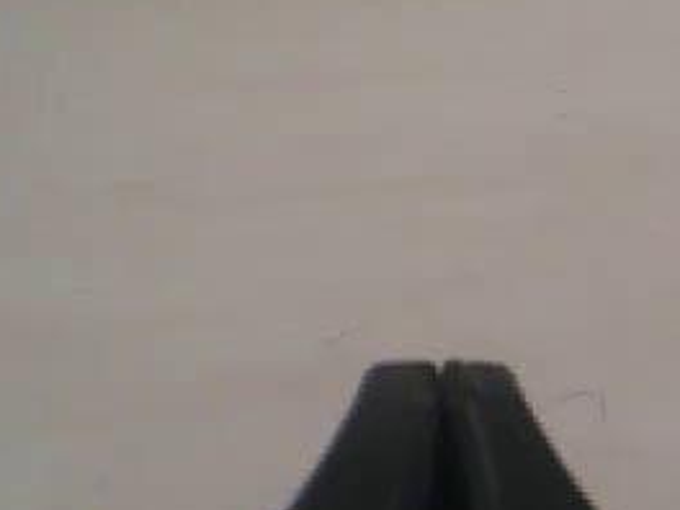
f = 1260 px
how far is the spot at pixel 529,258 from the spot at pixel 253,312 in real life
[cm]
Straight line: 8.8 centimeters.

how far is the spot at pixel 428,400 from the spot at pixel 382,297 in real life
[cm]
Straight line: 28.7 centimeters.

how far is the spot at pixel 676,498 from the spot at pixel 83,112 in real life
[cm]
Straight line: 26.9 centimeters.

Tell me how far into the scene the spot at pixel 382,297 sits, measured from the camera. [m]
0.395 meters.

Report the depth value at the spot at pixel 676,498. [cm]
It's about 32.9 centimeters away.

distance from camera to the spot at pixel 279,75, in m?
0.495 meters from the camera.

